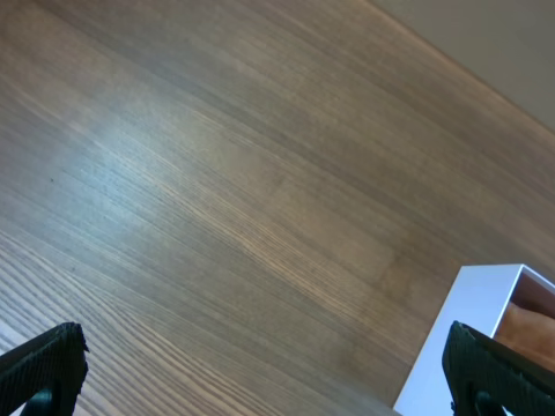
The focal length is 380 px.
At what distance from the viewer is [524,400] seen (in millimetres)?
68

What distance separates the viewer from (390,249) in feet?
1.503

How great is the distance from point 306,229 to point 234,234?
8.5 centimetres

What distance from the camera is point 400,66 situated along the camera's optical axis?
51.2 cm

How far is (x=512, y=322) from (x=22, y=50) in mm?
616

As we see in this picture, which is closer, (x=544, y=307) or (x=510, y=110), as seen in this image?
(x=544, y=307)

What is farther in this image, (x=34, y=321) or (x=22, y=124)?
(x=22, y=124)

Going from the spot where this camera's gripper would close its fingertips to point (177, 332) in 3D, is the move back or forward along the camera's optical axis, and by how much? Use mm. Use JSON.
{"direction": "forward", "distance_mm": 297}

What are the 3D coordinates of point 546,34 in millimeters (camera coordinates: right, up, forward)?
(407, 263, 574)

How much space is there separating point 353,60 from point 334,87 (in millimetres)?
50

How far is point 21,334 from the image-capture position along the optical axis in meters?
0.362

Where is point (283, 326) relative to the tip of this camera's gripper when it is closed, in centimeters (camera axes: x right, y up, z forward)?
(1.1, -9.7, 32.0)

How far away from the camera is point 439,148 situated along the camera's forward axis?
500 mm

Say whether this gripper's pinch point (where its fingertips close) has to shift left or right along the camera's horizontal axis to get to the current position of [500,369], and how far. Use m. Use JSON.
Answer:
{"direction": "right", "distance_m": 0.047}

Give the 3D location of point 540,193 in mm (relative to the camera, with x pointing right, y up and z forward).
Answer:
(359, 20, 518)

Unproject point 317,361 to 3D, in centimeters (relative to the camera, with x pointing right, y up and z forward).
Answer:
(4.4, -16.9, 41.5)

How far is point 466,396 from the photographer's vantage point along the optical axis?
0.283 ft

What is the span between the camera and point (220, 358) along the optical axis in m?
0.395

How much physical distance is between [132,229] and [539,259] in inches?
20.16

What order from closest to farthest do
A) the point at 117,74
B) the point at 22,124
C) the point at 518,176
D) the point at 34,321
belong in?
the point at 34,321 → the point at 22,124 → the point at 117,74 → the point at 518,176

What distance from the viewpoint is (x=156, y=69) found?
1.451 feet

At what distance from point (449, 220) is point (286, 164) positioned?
0.724ft

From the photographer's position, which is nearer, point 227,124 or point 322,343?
point 322,343

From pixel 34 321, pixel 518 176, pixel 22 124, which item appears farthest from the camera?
pixel 518 176

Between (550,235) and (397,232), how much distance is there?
8.85 inches

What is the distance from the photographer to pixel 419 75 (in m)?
0.516

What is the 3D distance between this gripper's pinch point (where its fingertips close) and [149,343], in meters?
0.334
